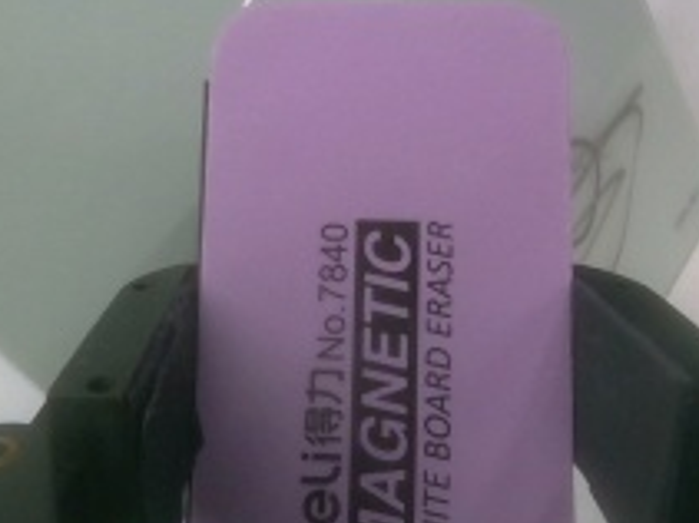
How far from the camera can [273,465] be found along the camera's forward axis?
0.270 feet

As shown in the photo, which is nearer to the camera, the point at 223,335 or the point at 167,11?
the point at 223,335

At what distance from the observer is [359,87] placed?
89mm

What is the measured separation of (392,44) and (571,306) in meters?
0.039

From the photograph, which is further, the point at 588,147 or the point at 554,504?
the point at 588,147

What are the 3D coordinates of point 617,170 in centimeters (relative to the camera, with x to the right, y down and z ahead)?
(8.6, -2.9, 23.7)

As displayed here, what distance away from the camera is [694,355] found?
0.071 metres

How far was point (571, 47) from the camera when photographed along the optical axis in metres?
0.219

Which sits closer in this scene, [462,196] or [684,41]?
[462,196]

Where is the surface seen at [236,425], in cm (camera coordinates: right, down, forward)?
(-1.3, 1.9, 8.3)

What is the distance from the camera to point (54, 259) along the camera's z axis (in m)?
0.127

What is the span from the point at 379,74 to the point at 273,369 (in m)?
0.038

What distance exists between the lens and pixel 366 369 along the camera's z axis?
0.084 meters

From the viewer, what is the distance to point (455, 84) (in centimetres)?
8.9

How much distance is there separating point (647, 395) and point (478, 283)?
23 millimetres

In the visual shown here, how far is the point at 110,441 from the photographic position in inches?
2.53

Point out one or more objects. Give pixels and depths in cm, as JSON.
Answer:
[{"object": "purple whiteboard eraser", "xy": [385, 339], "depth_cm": 8.4}]
